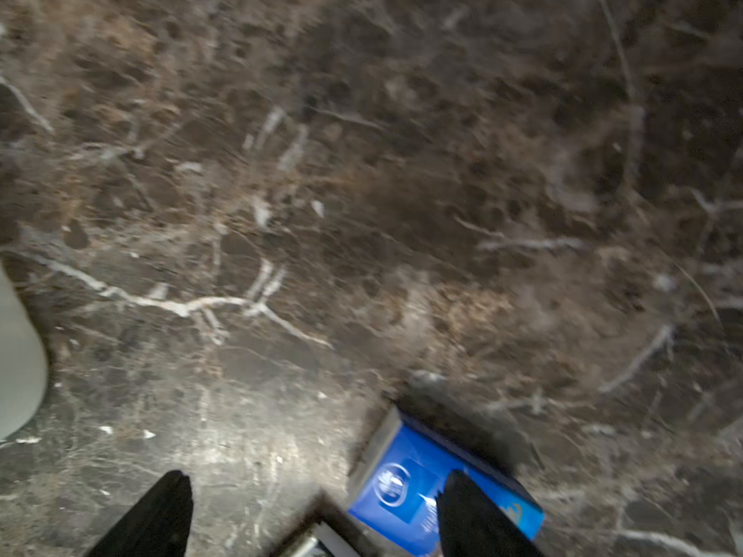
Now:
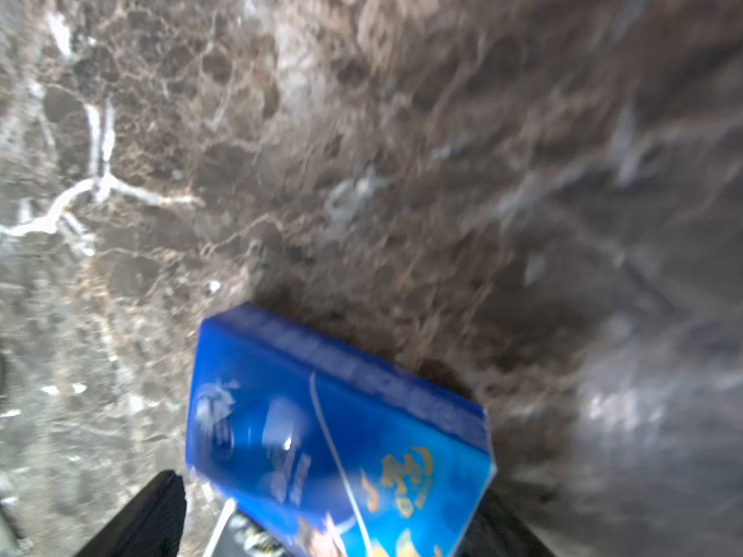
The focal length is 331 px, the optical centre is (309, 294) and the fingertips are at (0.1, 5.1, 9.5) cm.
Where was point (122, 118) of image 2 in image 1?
[290, 279]
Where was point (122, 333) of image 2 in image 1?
[223, 404]
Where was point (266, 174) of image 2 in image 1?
[380, 350]
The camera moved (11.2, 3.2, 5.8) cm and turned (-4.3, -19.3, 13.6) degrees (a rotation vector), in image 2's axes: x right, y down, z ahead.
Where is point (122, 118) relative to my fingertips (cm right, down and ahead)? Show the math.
Match in image 1: (290, 279)
Lens distortion: small
With the camera's turn undone = (290, 279) rotated by (4.3, 19.3, -13.6) degrees = (397, 244)
Disparity in x = 397 − 122 = 275 px
Pixels from centre = 397 − 309 = 88 px
Depth = (focal length × move right − pixels from centre × move ahead) ÷ disparity = (331 × 11.2 − 88 × 5.8) ÷ 275 = (3707.2 − 510.4) ÷ 275 = 3196.8 ÷ 275 = 11.6 cm
Right of the camera ≈ -6.6 cm
Down from the camera ≈ -5.8 cm
Offset = (right, down, depth) − fingertips = (-6.6, -5.8, 11.6) − (0.1, 5.1, 9.5) = (-6.7, -10.9, 2.1) cm
Is that point where the fingertips would close? no
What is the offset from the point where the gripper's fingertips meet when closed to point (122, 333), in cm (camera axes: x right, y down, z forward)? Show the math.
Match in image 1: (223, 404)
Lens distortion: small
With the camera's turn undone = (223, 404) rotated by (4.3, 19.3, -13.6) degrees = (360, 379)
Disparity in x = 360 − 122 = 238 px
Pixels from centre = 360 − 309 = 51 px
Depth = (focal length × move right − pixels from centre × move ahead) ÷ disparity = (331 × 11.2 − 51 × 5.8) ÷ 238 = (3707.2 − 295.8) ÷ 238 = 3411.4 ÷ 238 = 14.3 cm
Right of the camera = (x − centre x) × depth ÷ focal length = (122 − 309) × 14.3 ÷ 331 = -8.1 cm
Down from the camera = (y − centre y) × depth ÷ focal length = (333 − 294) × 14.3 ÷ 331 = 1.7 cm
Offset = (right, down, depth) − fingertips = (-8.1, 1.7, 14.3) − (0.1, 5.1, 9.5) = (-8.2, -3.4, 4.8) cm
Is that point where the fingertips would close? no
